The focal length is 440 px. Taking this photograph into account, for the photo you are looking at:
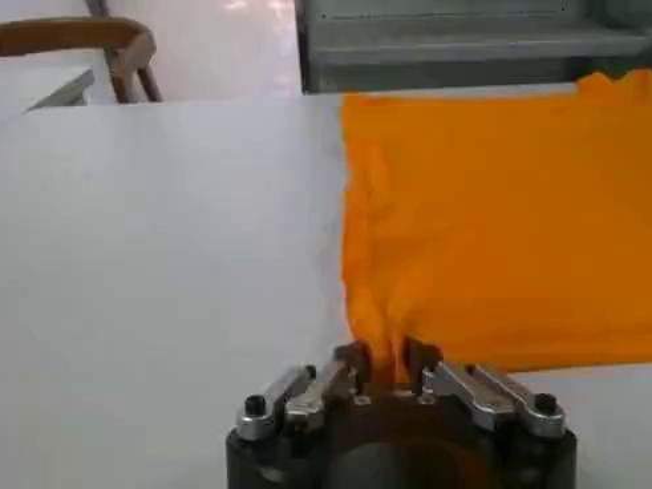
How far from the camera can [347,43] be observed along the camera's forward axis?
1.075 metres

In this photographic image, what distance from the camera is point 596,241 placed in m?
0.286

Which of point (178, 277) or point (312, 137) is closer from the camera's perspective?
point (178, 277)

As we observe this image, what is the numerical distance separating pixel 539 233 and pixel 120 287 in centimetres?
28.1

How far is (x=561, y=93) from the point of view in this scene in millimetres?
516

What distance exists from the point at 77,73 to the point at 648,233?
2.705 ft

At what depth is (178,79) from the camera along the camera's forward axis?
1.742 metres

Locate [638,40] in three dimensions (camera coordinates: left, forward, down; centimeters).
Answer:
(-84.4, 112.0, -55.2)

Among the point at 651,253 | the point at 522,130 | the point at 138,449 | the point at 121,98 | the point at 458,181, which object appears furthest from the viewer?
the point at 121,98

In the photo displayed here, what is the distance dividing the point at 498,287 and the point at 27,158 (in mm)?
447

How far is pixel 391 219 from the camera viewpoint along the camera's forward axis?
12.48 inches

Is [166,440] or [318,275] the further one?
[318,275]

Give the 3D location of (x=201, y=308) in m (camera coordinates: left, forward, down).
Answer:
(0.072, 0.262, 0.038)

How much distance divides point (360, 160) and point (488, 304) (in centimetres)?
19.7

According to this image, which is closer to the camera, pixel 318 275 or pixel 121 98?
pixel 318 275

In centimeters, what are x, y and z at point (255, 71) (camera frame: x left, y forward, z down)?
(26.6, 170.7, -66.2)

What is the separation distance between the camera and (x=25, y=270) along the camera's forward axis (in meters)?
0.303

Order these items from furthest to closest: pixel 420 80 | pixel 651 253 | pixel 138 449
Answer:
pixel 420 80 > pixel 651 253 > pixel 138 449

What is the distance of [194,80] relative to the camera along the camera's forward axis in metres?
1.745

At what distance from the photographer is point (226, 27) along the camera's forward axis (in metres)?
1.620

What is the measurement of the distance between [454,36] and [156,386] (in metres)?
1.128

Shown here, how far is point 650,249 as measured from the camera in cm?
27.6

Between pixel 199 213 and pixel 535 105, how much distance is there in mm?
388
